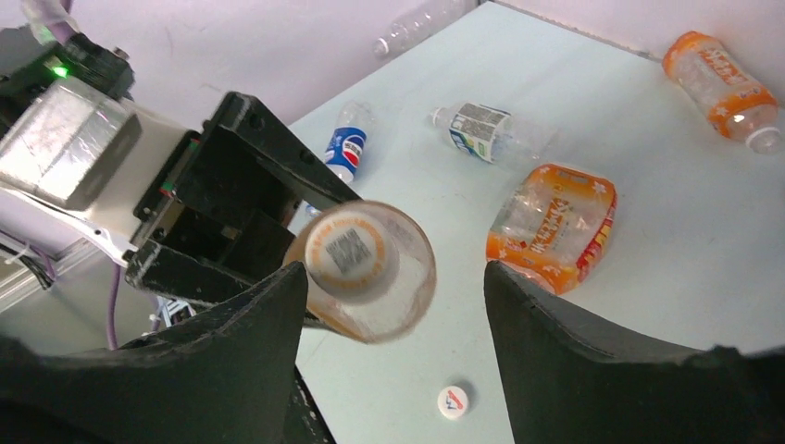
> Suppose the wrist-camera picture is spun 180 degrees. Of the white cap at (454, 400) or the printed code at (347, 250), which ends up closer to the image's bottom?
the printed code
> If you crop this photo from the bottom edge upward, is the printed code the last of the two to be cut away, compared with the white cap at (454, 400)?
yes
